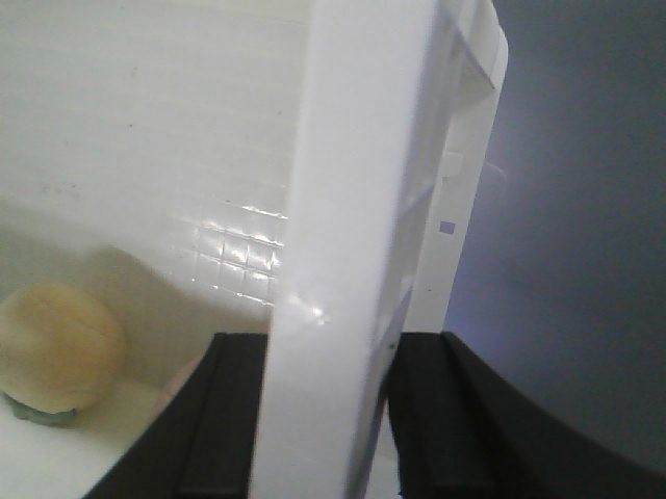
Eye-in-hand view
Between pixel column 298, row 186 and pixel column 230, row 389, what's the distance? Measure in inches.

1.5 in

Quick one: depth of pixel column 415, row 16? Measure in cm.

6.5 cm

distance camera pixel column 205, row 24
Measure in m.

0.311 m

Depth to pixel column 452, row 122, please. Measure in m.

0.197 m

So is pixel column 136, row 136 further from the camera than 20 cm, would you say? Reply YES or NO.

YES

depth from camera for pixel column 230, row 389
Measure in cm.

8.6 cm

